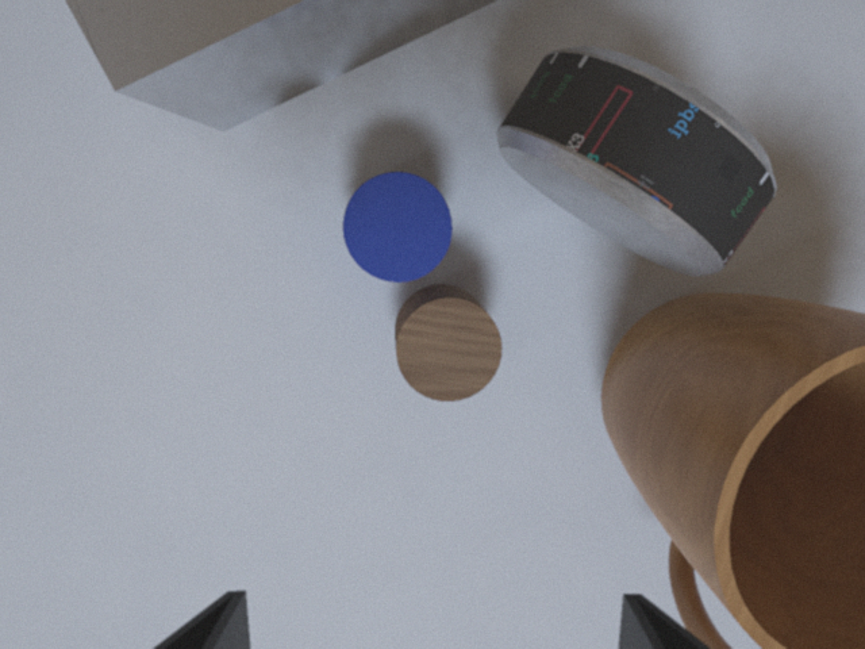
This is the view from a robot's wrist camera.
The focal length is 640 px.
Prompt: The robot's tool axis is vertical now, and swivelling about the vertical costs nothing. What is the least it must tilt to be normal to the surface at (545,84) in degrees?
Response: ~69 deg

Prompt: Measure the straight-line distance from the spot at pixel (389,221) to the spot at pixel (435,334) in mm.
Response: ~42 mm

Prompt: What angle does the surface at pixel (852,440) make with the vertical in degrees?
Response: ~5 deg

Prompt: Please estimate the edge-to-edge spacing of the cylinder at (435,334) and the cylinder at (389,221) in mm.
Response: ~9 mm

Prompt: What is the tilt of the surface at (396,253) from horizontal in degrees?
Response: ~0 deg

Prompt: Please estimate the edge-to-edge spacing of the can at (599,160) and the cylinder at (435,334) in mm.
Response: ~48 mm

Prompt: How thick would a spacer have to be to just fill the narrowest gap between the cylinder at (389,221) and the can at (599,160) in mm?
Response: ~24 mm

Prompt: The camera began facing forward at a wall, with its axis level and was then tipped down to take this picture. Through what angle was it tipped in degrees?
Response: ~77 deg

